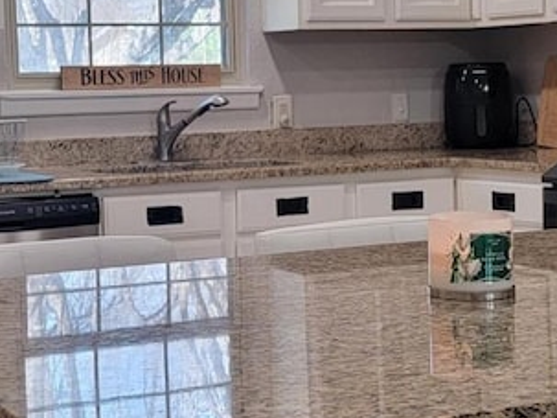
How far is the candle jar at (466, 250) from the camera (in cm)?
173.0
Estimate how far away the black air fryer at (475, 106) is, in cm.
546.5
